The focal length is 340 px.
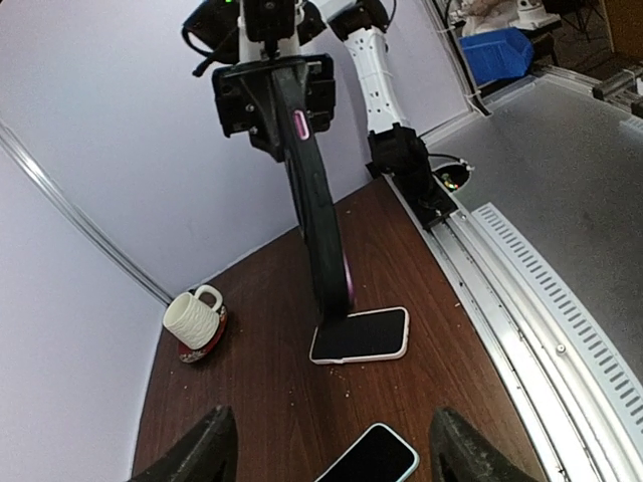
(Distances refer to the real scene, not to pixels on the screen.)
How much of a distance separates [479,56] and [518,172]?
0.470 metres

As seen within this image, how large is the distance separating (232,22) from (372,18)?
0.331 metres

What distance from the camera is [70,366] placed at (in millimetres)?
556

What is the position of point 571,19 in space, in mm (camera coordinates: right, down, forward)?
(2538, -2449, 2366)

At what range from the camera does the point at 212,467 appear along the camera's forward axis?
0.237 ft

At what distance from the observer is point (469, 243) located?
48.2cm

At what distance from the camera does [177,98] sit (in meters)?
0.646

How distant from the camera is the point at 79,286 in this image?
2.253 feet

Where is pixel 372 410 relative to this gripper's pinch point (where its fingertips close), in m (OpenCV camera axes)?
(0.050, 0.145, 0.294)

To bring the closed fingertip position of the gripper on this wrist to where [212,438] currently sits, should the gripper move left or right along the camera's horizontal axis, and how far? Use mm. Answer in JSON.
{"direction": "left", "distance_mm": 31}

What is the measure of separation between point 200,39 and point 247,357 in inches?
19.89

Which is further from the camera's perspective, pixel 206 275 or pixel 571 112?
pixel 206 275

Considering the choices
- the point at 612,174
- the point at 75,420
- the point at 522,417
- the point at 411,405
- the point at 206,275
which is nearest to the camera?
the point at 522,417

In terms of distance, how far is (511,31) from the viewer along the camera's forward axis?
73.7cm

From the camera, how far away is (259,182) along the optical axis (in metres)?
0.793

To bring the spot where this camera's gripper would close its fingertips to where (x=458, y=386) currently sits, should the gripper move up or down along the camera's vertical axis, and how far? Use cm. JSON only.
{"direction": "down", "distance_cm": 10.2}

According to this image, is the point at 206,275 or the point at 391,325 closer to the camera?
the point at 391,325

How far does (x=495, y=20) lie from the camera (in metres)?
1.023

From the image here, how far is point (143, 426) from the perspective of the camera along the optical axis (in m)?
0.597

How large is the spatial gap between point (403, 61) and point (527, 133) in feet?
1.027

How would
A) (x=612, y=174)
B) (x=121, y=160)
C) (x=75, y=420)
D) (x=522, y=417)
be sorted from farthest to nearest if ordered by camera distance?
1. (x=121, y=160)
2. (x=75, y=420)
3. (x=612, y=174)
4. (x=522, y=417)

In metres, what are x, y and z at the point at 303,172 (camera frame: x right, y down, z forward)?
(-0.013, -0.037, 0.155)

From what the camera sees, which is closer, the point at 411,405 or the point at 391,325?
the point at 411,405

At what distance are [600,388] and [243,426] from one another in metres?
0.487

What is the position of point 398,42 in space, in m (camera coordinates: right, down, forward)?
(0.148, -0.459, 0.638)

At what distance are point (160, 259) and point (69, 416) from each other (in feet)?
1.672

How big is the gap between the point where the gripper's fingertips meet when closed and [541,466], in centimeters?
29.2
